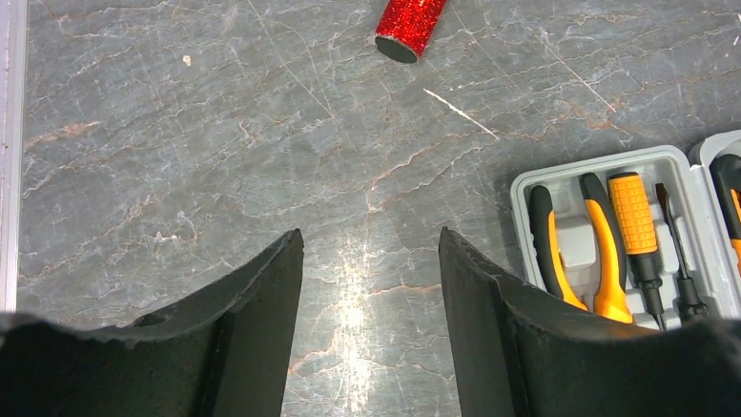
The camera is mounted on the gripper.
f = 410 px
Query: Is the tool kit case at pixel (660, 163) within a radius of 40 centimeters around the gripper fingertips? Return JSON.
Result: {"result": true}
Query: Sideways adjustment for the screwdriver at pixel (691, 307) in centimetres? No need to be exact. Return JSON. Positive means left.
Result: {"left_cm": -21}
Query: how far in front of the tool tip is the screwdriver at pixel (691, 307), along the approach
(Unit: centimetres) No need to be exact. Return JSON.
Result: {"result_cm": 3}
